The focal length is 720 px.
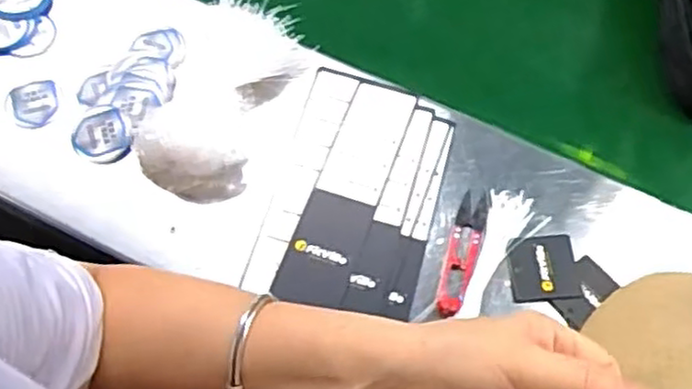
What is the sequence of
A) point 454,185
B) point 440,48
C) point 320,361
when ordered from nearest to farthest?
point 320,361
point 454,185
point 440,48

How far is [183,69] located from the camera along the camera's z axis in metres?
0.605

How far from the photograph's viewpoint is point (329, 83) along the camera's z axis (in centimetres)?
60.3

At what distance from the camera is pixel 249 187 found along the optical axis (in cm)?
56.9

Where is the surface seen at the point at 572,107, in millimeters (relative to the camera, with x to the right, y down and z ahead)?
(204, -78, 648)

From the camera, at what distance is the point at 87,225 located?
1.800ft

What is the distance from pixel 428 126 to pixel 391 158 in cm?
4.3

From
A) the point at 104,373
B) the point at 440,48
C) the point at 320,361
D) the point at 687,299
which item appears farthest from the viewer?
the point at 440,48

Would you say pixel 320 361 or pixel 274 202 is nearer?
pixel 320 361

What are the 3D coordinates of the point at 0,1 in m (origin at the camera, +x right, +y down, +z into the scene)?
(-0.299, -0.167, 0.621)

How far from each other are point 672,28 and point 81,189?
52.3 cm

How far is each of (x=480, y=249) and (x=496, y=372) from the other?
0.722 ft

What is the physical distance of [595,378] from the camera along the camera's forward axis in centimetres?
32.1

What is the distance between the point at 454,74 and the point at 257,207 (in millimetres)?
232

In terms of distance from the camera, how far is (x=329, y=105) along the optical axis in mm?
593

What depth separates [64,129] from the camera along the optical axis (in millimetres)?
575

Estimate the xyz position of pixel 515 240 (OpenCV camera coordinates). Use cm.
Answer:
(12.9, 3.5, 54.8)

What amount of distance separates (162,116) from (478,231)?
0.260 meters

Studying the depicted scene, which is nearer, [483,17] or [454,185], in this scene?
[454,185]

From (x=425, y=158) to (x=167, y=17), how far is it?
0.258 m

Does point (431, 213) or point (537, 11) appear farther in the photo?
point (537, 11)

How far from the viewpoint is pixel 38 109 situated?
1.920ft

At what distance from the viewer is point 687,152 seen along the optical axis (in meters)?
0.622
